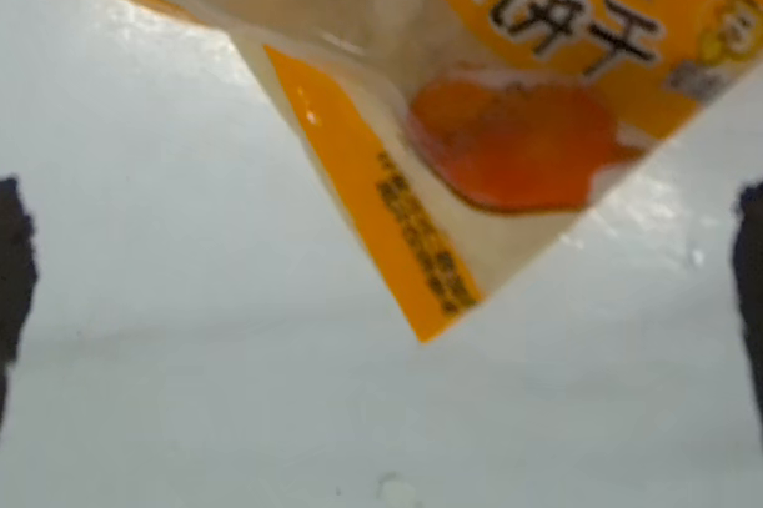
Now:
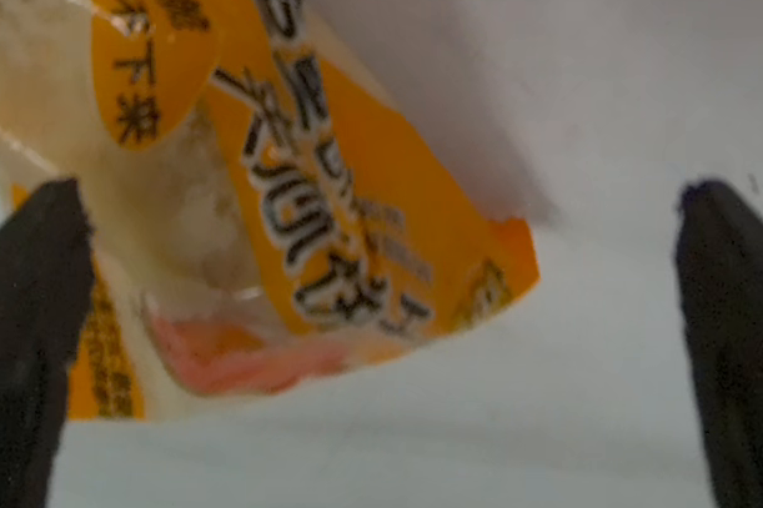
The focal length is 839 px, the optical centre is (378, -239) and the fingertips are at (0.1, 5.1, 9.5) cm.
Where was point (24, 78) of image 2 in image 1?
out of view
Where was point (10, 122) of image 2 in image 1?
out of view
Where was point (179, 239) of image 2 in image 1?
[380, 15]
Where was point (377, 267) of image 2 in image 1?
out of view
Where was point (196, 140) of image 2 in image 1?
out of view
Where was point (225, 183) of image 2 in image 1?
out of view
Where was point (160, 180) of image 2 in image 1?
out of view
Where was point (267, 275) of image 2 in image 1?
[460, 9]
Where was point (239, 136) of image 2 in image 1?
out of view
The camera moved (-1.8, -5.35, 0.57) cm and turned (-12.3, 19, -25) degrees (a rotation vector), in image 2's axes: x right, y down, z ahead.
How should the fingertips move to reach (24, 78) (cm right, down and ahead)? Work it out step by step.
In image 1: out of view, so can't triangulate
Depth by eye ≈ 9.1 cm
Right of the camera ≈ -3.8 cm
Down from the camera ≈ 3.2 cm
From the fingertips = (right, down, depth) - fingertips = (-3.8, 3.2, 9.1) - (0.1, 5.1, 9.5) = (-3.9, -1.9, -0.4) cm
Would the fingertips close on that exact spot? no
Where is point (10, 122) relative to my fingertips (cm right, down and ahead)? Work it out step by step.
In image 1: out of view, so can't triangulate
Depth by eye ≈ 9.2 cm
Right of the camera ≈ -4.0 cm
Down from the camera ≈ 3.7 cm
From the fingertips = (right, down, depth) - fingertips = (-4.0, 3.7, 9.2) - (0.1, 5.1, 9.5) = (-4.1, -1.4, -0.3) cm
Would the fingertips close on that exact spot? maybe
